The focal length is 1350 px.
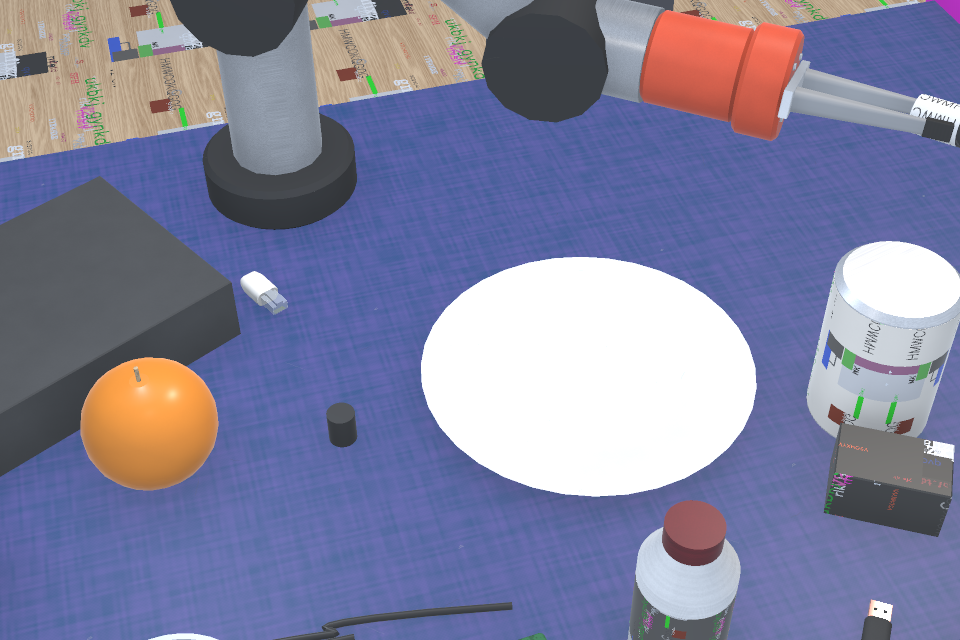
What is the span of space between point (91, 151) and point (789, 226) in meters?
0.536

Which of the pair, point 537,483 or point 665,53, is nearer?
point 537,483

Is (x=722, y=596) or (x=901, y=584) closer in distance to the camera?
(x=722, y=596)

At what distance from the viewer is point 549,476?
792 millimetres

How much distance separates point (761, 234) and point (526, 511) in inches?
12.06

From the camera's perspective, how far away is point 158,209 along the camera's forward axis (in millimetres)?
999

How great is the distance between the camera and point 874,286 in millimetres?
767

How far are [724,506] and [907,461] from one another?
0.350 feet

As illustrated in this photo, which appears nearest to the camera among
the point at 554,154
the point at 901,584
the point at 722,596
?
the point at 722,596

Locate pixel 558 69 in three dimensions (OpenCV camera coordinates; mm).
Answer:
(52, -167, 900)

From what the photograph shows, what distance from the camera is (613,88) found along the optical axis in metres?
0.911

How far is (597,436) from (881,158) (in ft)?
1.219

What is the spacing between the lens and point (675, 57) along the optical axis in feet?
2.898

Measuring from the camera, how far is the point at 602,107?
42.90 inches

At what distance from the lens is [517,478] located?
2.588 ft

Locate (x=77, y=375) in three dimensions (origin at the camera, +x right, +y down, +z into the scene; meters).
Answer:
(-0.243, 0.033, 0.815)

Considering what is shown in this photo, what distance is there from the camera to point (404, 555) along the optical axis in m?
0.768
